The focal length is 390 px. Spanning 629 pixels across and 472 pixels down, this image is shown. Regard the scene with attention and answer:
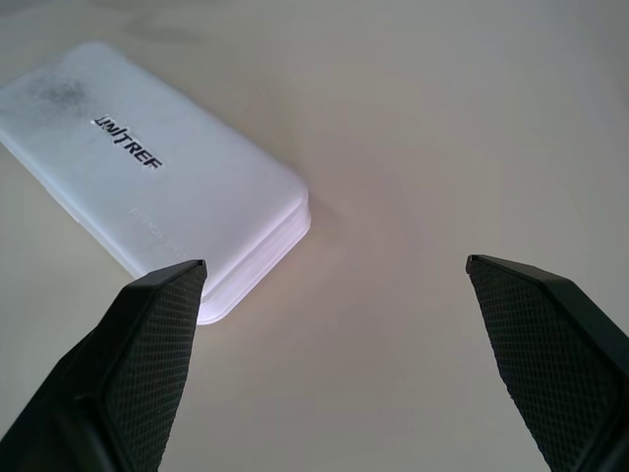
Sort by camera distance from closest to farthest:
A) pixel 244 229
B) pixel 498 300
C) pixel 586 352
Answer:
pixel 586 352 < pixel 498 300 < pixel 244 229

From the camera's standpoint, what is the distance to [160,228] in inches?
6.54

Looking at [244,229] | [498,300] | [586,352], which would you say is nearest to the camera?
[586,352]

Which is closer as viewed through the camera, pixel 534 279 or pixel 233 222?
pixel 534 279

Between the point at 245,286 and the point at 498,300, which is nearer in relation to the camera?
the point at 498,300

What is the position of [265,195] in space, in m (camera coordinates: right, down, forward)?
(-0.019, -0.018, 0.173)

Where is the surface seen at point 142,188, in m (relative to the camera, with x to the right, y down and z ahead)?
(-0.076, -0.022, 0.177)

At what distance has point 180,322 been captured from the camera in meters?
0.08

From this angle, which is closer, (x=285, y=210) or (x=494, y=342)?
(x=494, y=342)

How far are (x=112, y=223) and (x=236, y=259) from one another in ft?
0.19

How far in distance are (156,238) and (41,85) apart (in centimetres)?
12.4

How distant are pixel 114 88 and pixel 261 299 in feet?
0.46

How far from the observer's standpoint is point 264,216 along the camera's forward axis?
0.547ft

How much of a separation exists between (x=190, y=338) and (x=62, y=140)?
154mm

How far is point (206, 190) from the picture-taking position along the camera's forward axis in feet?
0.58

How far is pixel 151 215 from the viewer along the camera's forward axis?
16.9cm

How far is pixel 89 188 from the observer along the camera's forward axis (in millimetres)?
176

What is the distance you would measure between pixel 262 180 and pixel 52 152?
104 millimetres

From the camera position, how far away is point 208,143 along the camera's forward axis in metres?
0.19

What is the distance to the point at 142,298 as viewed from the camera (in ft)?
0.23

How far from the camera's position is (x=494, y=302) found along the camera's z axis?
0.09 meters

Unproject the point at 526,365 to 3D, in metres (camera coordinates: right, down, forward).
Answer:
(0.043, 0.026, 0.076)
